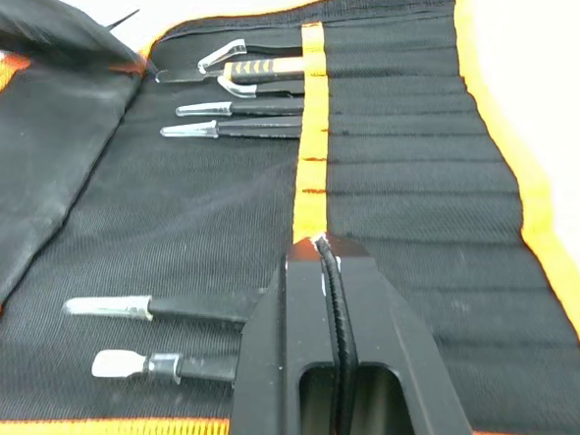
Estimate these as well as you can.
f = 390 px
Input: closer one? pixel x=348, y=80 / pixel x=81, y=393
Output: pixel x=81, y=393
Input: Could you estimate how far pixel x=181, y=159 is from the camera? Measure in m.
Output: 0.148 m
Input: Camera distance of pixel x=30, y=295? Measure in m.
Output: 0.111 m
Input: Need depth of pixel x=292, y=212 from the camera. Measure in m.
Output: 0.122 m
Input: More than 0.4 m between the camera and pixel x=157, y=94?
Output: no
